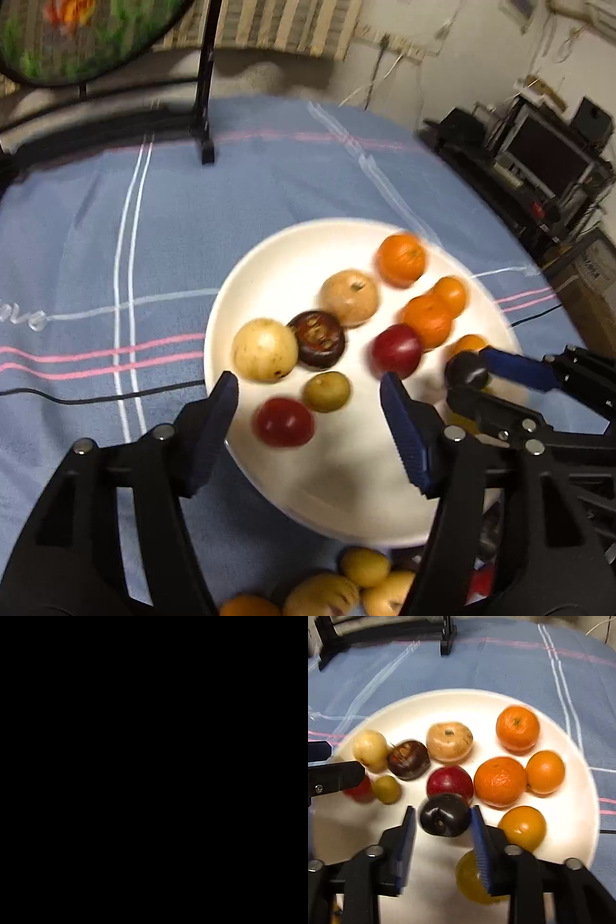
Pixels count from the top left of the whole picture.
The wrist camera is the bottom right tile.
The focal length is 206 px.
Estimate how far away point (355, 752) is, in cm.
19.1
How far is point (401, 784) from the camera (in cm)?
19.9
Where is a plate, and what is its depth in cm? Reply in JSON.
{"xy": [435, 909], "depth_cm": 12.6}
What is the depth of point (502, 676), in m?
0.295
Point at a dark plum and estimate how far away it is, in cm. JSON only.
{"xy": [445, 816], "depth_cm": 10.9}
